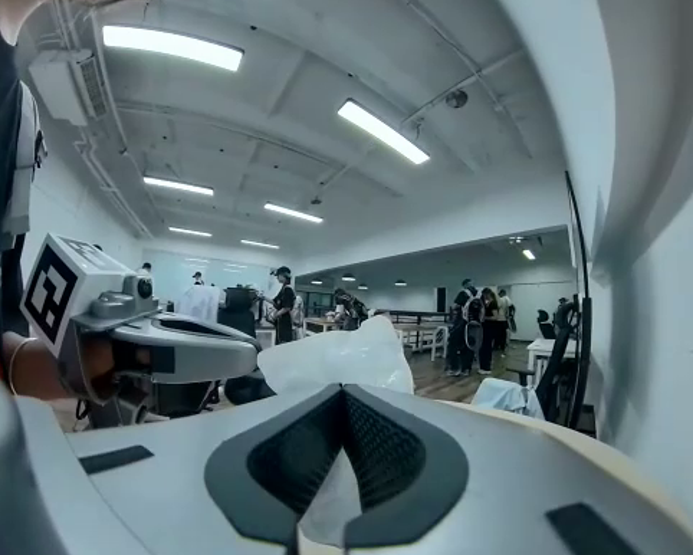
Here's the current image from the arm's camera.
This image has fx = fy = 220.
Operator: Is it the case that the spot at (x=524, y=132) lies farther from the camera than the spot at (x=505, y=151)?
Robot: no
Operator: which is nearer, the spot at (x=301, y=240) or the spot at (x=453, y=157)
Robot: the spot at (x=453, y=157)
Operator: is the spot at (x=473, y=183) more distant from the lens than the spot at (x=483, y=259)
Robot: no
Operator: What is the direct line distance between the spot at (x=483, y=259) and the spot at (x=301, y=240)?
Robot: 4.79 metres
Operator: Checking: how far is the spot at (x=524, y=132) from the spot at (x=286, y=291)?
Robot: 3.64 metres
